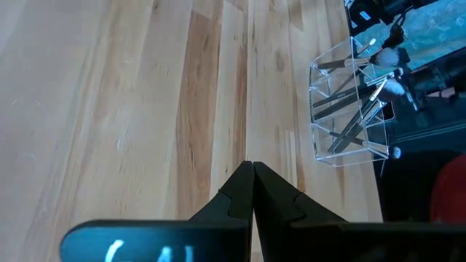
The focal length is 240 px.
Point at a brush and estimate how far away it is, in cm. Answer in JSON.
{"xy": [390, 90], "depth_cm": 27.6}
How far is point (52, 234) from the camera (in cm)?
15.9
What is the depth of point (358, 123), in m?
0.320
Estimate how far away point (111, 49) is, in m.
0.218
